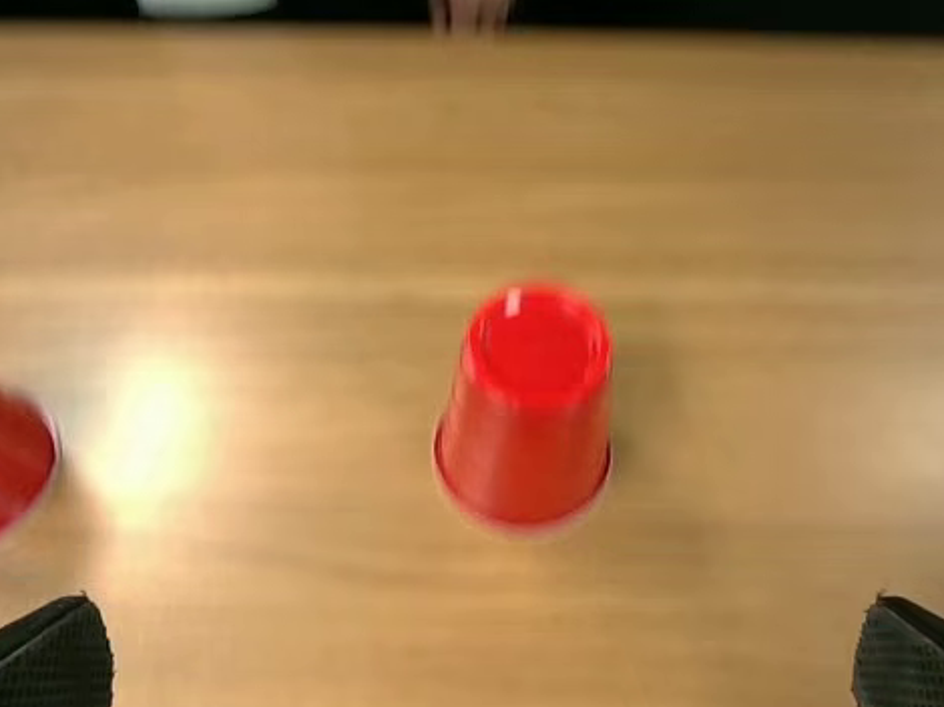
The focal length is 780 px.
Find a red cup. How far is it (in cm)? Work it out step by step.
Location: (521, 442)
Opposite edges: (448, 406), (607, 406)
Apparent size = 607 − 448 = 159 px
Physical size ≈ 7.1 cm
Distance from the camera = focal length × physical size ÷ apparent size = 780 × 7.1 ÷ 159 = 34.8 cm
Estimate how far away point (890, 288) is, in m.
0.479
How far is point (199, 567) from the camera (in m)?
0.392
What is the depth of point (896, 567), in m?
0.396
